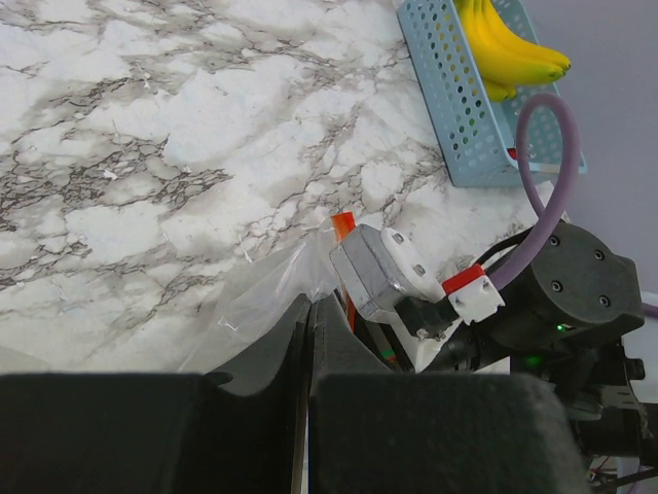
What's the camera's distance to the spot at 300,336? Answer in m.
0.102 m
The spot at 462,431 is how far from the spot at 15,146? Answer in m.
0.320 m
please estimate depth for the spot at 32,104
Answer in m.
0.267 m
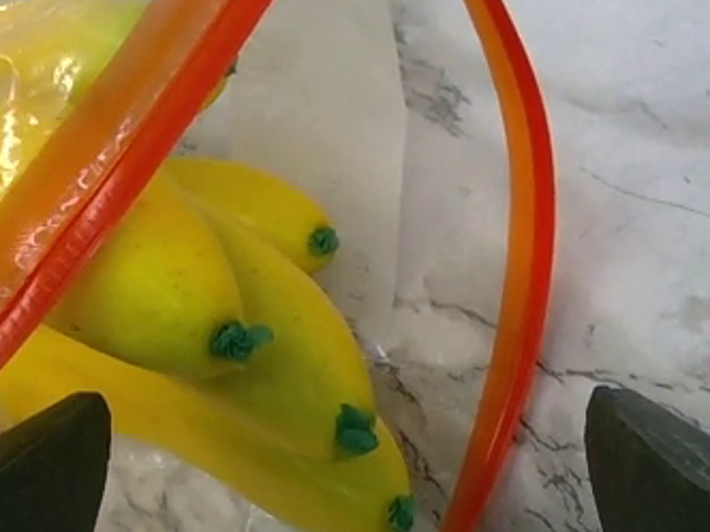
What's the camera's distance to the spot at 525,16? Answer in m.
0.225 m
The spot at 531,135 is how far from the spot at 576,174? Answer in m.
0.015 m
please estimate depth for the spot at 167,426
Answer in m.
0.169 m
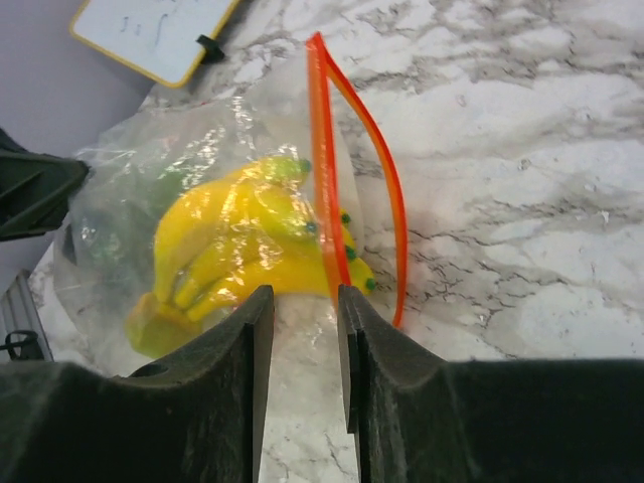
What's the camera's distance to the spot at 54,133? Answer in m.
0.643 m
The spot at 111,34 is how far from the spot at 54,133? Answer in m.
0.196 m
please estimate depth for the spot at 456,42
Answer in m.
0.329 m
